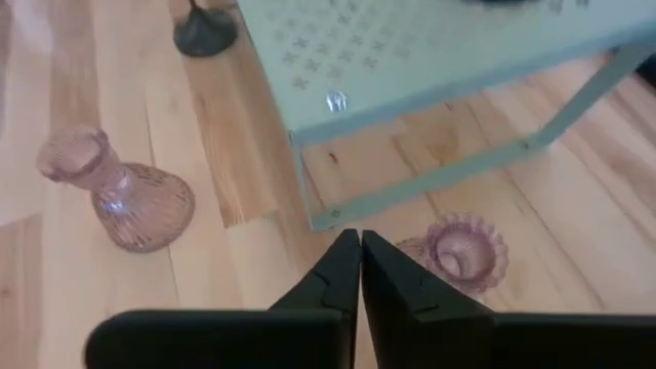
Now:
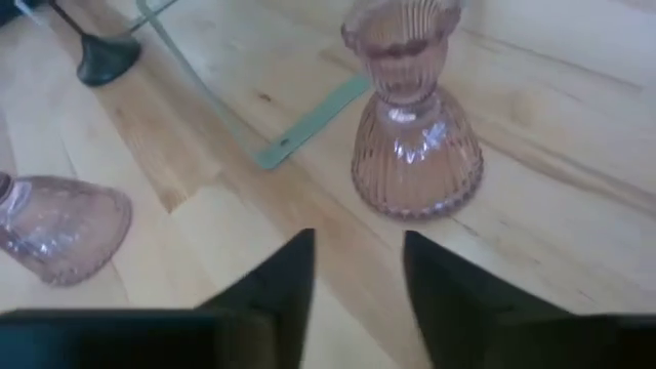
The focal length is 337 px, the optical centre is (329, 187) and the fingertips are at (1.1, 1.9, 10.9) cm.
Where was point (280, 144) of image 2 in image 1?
[331, 213]
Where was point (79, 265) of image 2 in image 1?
[143, 242]
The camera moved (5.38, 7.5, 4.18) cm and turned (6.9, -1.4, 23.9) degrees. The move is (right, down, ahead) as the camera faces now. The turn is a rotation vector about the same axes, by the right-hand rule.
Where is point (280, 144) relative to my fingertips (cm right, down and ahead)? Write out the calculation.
Match in image 1: (331, 213)
Lens distortion: small
Without the rotation = (331, 213) rotated by (-6.9, 1.4, -23.9) degrees = (358, 248)
Parallax in y = 248 - 144 = 104 px
Pixels from centre = 248 - 187 = 61 px
Depth = (focal length * move down - pixels from centre * move ahead) / parallax = (337 * 7.5 - 61 * 4.18) / 104 = (2527.5 - 254.98) / 104 = 2272.52 / 104 = 21.9 cm
Right of the camera = (x - centre x) * depth / focal length = (280 - 329) * 21.9 / 337 = -3.2 cm
Down from the camera = (y - centre y) * depth / focal length = (144 - 187) * 21.9 / 337 = -2.8 cm
From the fingertips = (right, down, depth) - fingertips = (-3.2, -2.8, 21.9) - (1.1, 1.9, 10.9) = (-4.3, -4.7, 11.0) cm
Between the fingers? no
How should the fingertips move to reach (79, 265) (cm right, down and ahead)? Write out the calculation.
Match in image 1: (143, 242)
Lens distortion: small
Without the rotation = (143, 242) rotated by (-6.9, 1.4, -23.9) degrees = (194, 355)
Parallax in x = 194 - 79 = 115 px
Pixels from centre = 194 - 329 = -135 px
Depth = (focal length * move right - pixels from centre * move ahead) / parallax = (337 * 5.38 - (-135) * 4.18) / 115 = (1813.06 - (-564.3)) / 115 = 2377.36 / 115 = 20.7 cm
Right of the camera: about -15.6 cm
Down from the camera: about 4.9 cm
From the fingertips = (right, down, depth) - fingertips = (-15.6, 4.9, 20.7) - (1.1, 1.9, 10.9) = (-16.7, 3.0, 9.8) cm
Between the fingers? no
